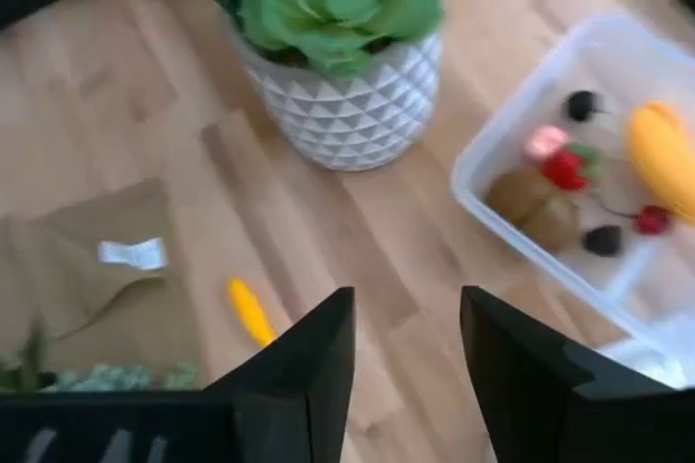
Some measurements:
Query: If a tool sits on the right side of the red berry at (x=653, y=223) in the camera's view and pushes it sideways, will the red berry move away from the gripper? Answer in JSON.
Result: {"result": "no"}
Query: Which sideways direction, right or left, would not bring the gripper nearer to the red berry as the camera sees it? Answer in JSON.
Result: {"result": "left"}
